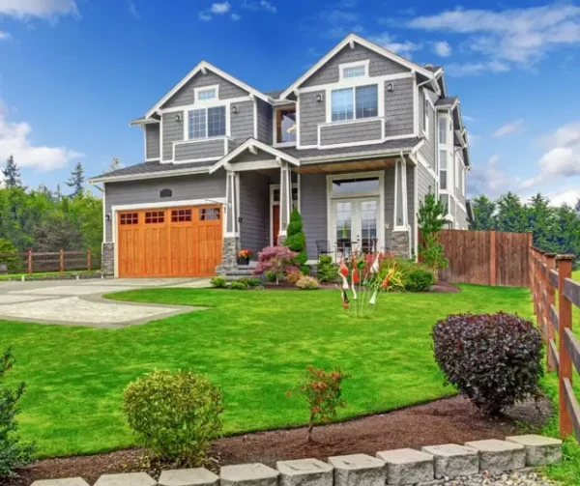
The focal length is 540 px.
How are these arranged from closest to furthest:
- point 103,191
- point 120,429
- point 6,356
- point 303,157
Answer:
1. point 6,356
2. point 120,429
3. point 303,157
4. point 103,191

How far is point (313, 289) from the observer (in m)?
15.2

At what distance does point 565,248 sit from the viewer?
51.9 meters

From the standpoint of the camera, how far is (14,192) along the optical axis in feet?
154

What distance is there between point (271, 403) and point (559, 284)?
8.79 ft

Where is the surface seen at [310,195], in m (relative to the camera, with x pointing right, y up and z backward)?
(0.75, 1.71, -19.50)

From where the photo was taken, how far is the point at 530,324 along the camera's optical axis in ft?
14.8

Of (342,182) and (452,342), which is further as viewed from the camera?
(342,182)

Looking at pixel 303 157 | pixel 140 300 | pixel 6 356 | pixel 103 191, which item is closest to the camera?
pixel 6 356

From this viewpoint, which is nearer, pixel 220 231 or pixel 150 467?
pixel 150 467

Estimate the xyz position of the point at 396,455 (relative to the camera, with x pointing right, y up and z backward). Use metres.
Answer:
(0.71, -1.41, -3.58)

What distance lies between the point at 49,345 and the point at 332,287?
30.6 ft

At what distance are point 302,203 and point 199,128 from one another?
5.87m

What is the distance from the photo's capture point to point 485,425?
443cm

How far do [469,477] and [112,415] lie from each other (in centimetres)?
293

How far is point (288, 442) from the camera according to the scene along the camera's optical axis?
407cm

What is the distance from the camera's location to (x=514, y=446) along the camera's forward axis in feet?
12.3

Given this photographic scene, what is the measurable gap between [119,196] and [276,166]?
7.78m

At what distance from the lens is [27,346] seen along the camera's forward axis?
7613mm

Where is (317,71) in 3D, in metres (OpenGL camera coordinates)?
(1.01, 6.28, -19.78)

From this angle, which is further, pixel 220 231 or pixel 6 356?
pixel 220 231

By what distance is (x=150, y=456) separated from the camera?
3.70 meters

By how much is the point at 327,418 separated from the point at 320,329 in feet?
15.2
